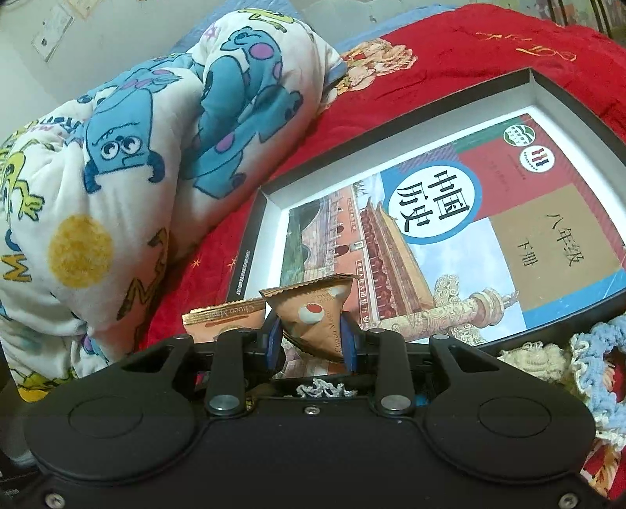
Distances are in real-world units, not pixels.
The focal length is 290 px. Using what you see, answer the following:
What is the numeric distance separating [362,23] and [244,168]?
92.1 cm

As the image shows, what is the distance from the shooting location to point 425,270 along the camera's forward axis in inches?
7.14

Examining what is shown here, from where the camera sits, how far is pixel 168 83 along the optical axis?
34.6 cm

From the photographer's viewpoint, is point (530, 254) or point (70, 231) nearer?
point (530, 254)

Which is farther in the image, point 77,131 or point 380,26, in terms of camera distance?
point 380,26

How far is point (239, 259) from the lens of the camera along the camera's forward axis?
26.5cm

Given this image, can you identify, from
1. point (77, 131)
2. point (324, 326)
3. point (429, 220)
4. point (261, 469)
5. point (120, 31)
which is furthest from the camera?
point (120, 31)

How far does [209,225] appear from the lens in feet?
1.36

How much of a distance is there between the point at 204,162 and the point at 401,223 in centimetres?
30.9

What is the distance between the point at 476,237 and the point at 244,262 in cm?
19.8

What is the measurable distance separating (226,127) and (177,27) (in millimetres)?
919

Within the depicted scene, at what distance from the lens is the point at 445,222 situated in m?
0.19

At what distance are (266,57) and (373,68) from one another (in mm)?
215

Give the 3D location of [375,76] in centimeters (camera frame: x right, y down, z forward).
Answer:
(10.5, -27.6, 41.1)

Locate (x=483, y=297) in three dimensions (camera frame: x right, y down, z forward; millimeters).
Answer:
(99, 29, 145)

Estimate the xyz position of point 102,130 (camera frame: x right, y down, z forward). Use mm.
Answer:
(-279, -155, 294)

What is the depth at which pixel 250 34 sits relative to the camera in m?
0.35

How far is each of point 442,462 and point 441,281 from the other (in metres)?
0.15

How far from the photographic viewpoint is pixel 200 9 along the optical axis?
781 millimetres

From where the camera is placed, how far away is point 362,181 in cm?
27.0

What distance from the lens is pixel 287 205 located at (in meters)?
0.32

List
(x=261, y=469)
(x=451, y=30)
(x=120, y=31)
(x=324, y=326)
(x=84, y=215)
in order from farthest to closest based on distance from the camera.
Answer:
(x=120, y=31)
(x=451, y=30)
(x=84, y=215)
(x=324, y=326)
(x=261, y=469)

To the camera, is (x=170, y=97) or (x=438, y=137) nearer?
(x=438, y=137)
